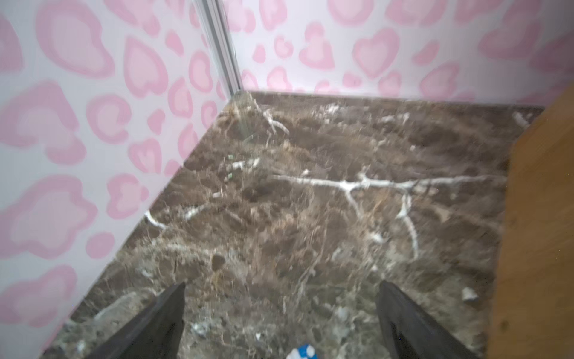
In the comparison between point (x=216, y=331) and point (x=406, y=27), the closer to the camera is point (x=216, y=331).
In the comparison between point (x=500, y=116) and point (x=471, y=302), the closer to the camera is point (x=471, y=302).
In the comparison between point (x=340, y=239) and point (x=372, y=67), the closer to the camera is point (x=340, y=239).
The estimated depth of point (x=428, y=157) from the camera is 27.3 cm.
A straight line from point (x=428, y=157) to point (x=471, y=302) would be 16.6 cm long.
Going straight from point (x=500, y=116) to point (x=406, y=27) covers 18.8 cm.
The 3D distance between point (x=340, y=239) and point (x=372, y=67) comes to 30.9 cm.
